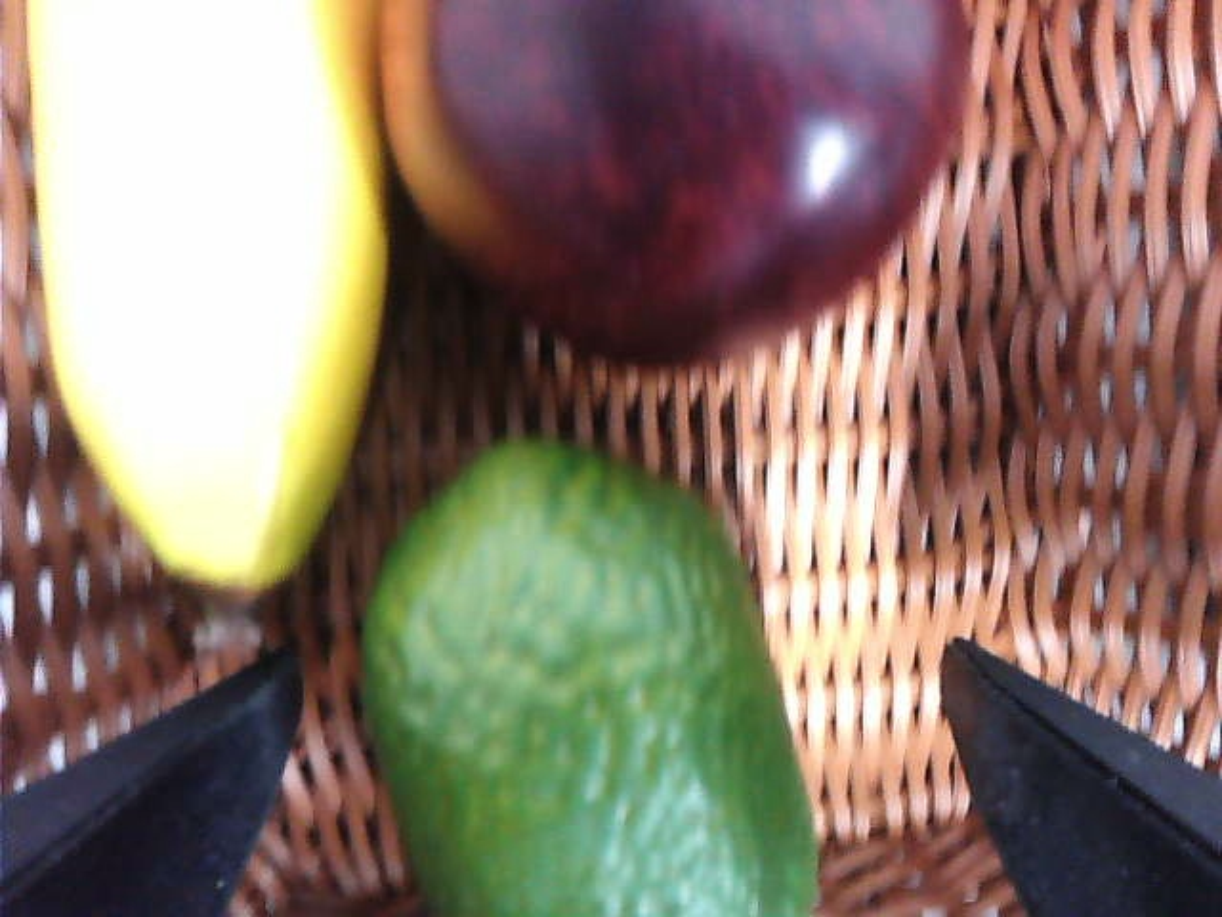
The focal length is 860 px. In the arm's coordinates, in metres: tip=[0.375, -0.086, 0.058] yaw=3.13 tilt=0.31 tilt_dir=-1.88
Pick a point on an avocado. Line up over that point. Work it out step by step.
Avocado: pixel (583, 698)
Where the gripper would land: (632, 667)
Offset right in the picture ≈ -0.008 m
Offset up in the picture ≈ 0.004 m
Picture right, in the arm's axes = (cos(yaw), sin(yaw)) = (cos(3.13), sin(3.13)) = (-1.000, 0.012)
Picture up, in the arm's axes = (-sin(yaw), cos(yaw)) = (-0.012, -1.000)
Move = offset right × picture right + offset up × picture up = -0.008 × (-1.000, 0.012) + 0.004 × (-0.012, -1.000) = (0.008, -0.004) m
Target = tip + move = (0.375, -0.086) + (0.008, -0.004) = (0.383, -0.090) m
Length of the move = √(0.008² + (-0.004)²) = 0.009 m
Lined up to begin with (within 0.02 m)? 0.009 < 0.02, so yes
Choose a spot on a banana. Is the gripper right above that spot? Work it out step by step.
Banana: pixel (201, 268)
Where the gripper would land: (632, 667)
Offset right in the picture ≈ -0.051 m
Offset up in the picture ≈ 0.052 m
Picture right, in the arm's axes = (cos(yaw), sin(yaw)) = (cos(3.13), sin(3.13)) = (-1.000, 0.012)
Picture up, in the arm's axes = (-sin(yaw), cos(yaw)) = (-0.012, -1.000)
Move = offset right × picture right + offset up × picture up = -0.051 × (-1.000, 0.012) + 0.052 × (-0.012, -1.000) = (0.050, -0.053) m
Target = tip + move = (0.375, -0.086) + (0.050, -0.053) = (0.425, -0.139) m
Length of the move = √(0.050² + (-0.053)²) = 0.073 m
Lined up (within 0.02 m)? 0.073 ≥ 0.02, so no
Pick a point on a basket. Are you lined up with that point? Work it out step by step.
Basket: pixel (993, 478)
Where the gripper would land: (632, 667)
Offset right in the picture ≈ 0.067 m
Offset up in the picture ≈ 0.024 m
Picture right, in the arm's axes = (cos(yaw), sin(yaw)) = (cos(3.13), sin(3.13)) = (-1.000, 0.012)
Picture up, in the arm's axes = (-sin(yaw), cos(yaw)) = (-0.012, -1.000)
Move = offset right × picture right + offset up × picture up = 0.067 × (-1.000, 0.012) + 0.024 × (-0.012, -1.000) = (-0.067, -0.023) m
Target = tip + move = (0.375, -0.086) + (-0.067, -0.023) = (0.308, -0.109) m
Length of the move = √((-0.067)² + (-0.023)²) = 0.071 m
Lined up (within 0.02 m)? 0.071 ≥ 0.02, so no
